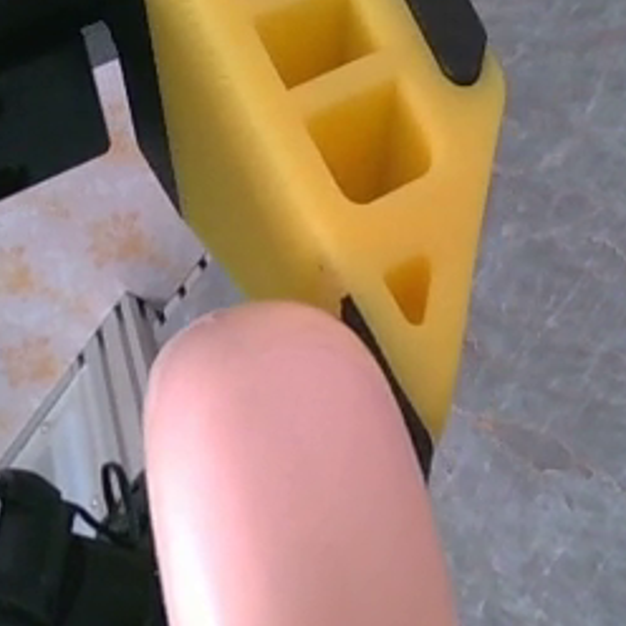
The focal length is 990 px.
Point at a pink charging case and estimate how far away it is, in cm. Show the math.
Location: (299, 594)
Endpoints: (170, 624), (444, 567)
Apparent span = √((444 - 170)² + (624 - 567)²) = 280 px
Actual span ≈ 1.9 cm
Distance from the camera = focal length · actual span / apparent span = 990 · 1.9 / 280 = 6.7 cm
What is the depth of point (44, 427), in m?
0.866
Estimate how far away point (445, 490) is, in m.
0.473
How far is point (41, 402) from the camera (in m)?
0.888
